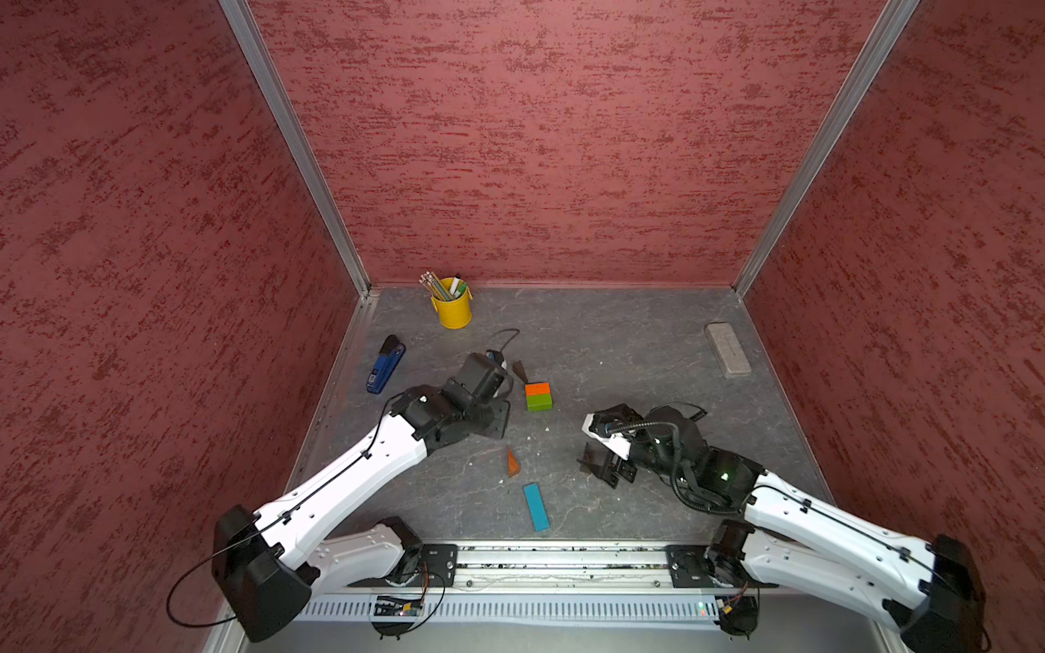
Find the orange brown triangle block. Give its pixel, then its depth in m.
(514, 467), 0.851 m
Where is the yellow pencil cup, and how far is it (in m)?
(455, 313), 1.099 m
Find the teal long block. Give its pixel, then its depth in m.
(533, 494), 0.834 m
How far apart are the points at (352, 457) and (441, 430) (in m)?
0.106
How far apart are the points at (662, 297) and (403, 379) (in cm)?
79.3
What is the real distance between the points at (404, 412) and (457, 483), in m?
0.418
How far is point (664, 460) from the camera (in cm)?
58.7
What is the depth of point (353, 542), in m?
0.564
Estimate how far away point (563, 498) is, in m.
0.837
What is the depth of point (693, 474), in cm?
57.3
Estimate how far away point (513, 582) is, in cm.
74.3
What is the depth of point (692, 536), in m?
0.798
